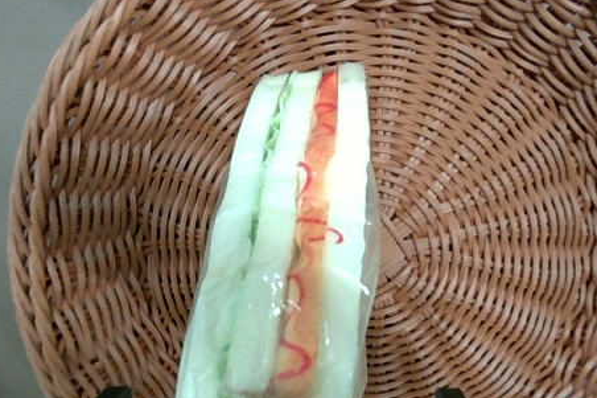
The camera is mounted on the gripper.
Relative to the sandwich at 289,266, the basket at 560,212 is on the right in the image.
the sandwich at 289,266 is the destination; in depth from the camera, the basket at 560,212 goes closer
